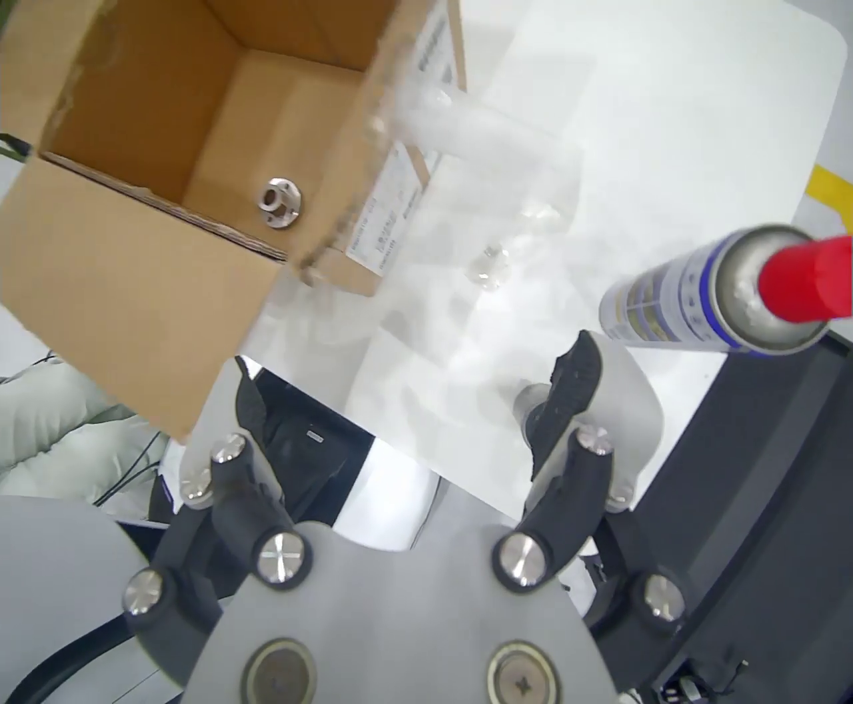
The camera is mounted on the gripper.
How wide must the gripper open to fit around the flange?
(1) 1.9 inches
(2) 4.2 inches
(3) 2.8 inches
(4) 6.2 inches
=> 1
How far from the camera would you say the can is?
(1) 5.9 inches
(2) 12.9 inches
(3) 4.0 inches
(4) 8.7 inches
=> 1
